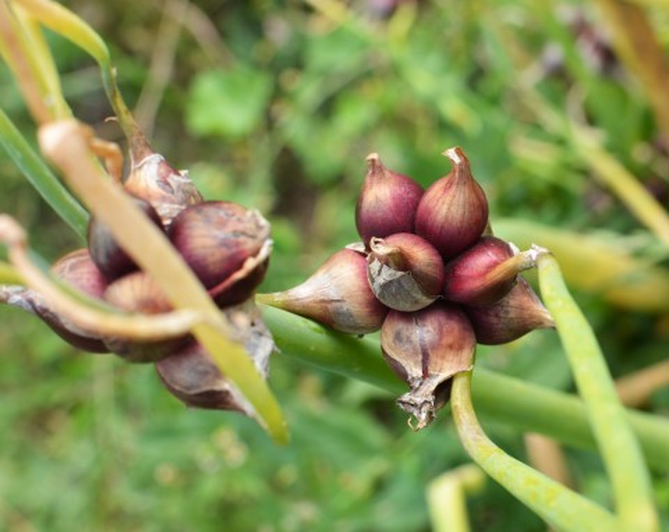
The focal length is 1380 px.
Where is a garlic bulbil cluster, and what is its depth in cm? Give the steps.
Location: (423, 282)
Edges: (367, 159), (467, 368)
Size in pixels = sqrt((467 - 367)^2 + (368 - 159)^2) = 232 px
True size ≈ 4.0 cm
Depth = focal length * true size / size in pixels = 1380 * 4.0 / 232 = 23.8 cm
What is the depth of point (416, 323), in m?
0.234
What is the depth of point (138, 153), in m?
0.234
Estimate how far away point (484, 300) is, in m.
0.233
